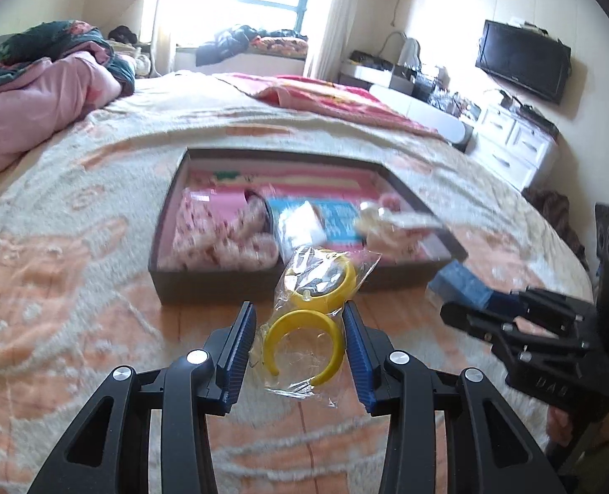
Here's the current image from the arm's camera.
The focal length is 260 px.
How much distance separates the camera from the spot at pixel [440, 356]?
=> ~17.8 cm.
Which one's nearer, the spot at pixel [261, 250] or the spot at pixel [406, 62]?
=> The spot at pixel [261, 250].
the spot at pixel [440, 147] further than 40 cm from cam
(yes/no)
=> Yes.
